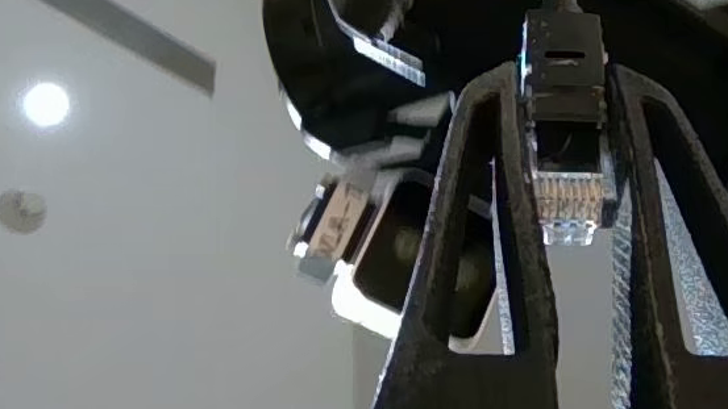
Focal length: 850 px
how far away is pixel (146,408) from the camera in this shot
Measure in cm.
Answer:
191.9
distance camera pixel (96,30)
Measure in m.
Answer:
2.233
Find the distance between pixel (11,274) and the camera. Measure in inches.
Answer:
72.5
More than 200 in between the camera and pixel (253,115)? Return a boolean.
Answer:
false
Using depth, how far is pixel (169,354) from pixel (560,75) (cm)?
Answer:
195.5
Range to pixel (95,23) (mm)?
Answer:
2245
